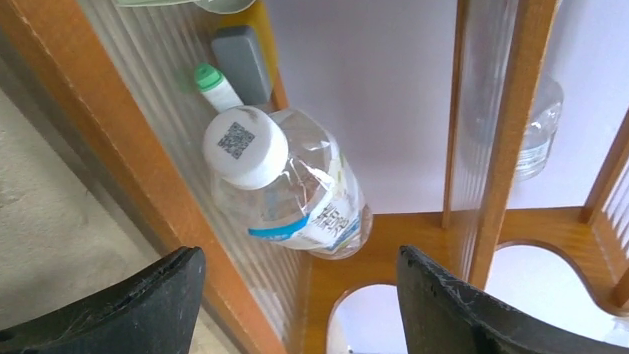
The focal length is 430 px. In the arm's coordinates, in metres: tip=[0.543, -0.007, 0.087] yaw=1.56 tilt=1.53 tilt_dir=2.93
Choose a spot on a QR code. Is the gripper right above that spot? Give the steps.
QR code: at (238, 137)
Spot straight below the gripper: (110, 263)
Offset right in the picture ≈ -0.012 m (as if seen from straight overhead; perspective puts the point's pixel right of the landing spot)
Offset up in the picture ≈ 0.042 m
Picture right, in the arm's axes = (cos(yaw), sin(yaw)) = (cos(1.56), sin(1.56)) = (0.011, 1.000)
Picture up, in the arm's axes = (-sin(yaw), cos(yaw)) = (-1.000, 0.011)
Move = offset right · picture right + offset up · picture up = -0.012 · (0.011, 1.000) + 0.042 · (-1.000, 0.011) = (-0.042, -0.012) m
Goal = tip + move = (0.543, -0.007) + (-0.042, -0.012) = (0.501, -0.019) m
Length of the move = √((-0.042)² + (-0.012)²) = 0.044 m
Lined up (within 0.02 m)? 0.044 ≥ 0.02, so no
